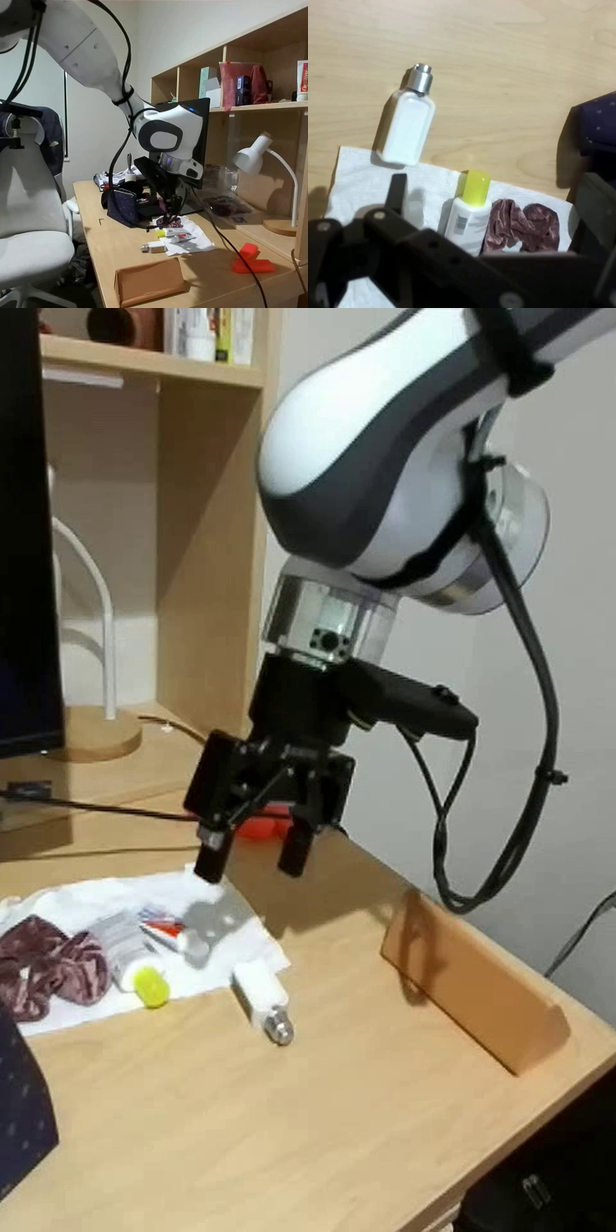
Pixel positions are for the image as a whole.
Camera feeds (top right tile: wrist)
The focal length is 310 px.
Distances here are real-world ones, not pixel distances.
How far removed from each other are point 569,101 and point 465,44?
13.3 cm

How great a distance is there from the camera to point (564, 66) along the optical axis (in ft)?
1.04

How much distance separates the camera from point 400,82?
250 millimetres

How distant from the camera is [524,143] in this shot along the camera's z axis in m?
0.32

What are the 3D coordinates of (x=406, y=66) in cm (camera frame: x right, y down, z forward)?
(-4.5, -7.0, 24.9)

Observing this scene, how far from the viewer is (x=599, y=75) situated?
0.34 m

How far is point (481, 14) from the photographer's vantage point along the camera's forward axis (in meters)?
0.27

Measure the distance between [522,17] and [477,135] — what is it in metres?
0.11

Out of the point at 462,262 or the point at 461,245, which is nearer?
the point at 462,262

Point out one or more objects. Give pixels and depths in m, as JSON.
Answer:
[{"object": "yellow-capped bottle", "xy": [470, 214], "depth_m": 0.286}, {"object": "white bottle", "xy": [410, 124], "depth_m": 0.242}, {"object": "maroon scrunchie", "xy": [523, 224], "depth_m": 0.317}]

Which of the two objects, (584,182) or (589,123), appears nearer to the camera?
(584,182)

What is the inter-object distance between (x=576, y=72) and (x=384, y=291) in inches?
11.46

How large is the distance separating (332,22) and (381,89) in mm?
59

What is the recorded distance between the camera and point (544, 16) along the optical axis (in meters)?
0.29

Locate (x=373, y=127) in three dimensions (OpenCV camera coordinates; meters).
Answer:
(-0.072, -0.022, 0.251)

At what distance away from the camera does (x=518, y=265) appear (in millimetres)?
94

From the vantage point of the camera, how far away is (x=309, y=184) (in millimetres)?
241

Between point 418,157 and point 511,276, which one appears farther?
point 418,157
